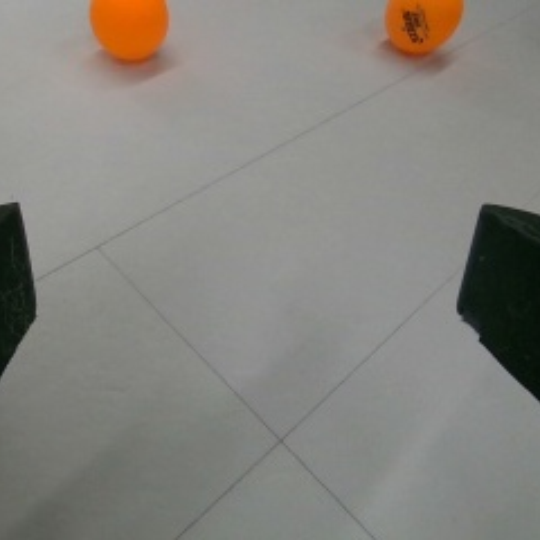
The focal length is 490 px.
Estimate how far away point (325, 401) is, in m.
0.141
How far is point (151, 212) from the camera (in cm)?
18.6
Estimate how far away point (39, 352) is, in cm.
14.5
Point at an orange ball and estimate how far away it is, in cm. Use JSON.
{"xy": [127, 39], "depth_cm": 23.9}
